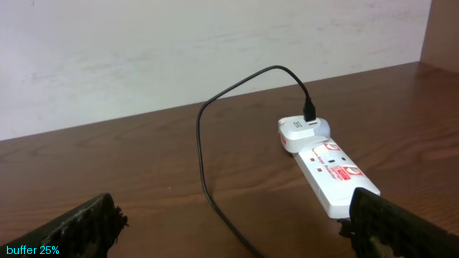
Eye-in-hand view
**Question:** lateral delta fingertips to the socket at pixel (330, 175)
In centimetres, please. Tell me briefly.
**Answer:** Just about 13.1 centimeters right.

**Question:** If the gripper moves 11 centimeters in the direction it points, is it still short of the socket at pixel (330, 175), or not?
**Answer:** yes

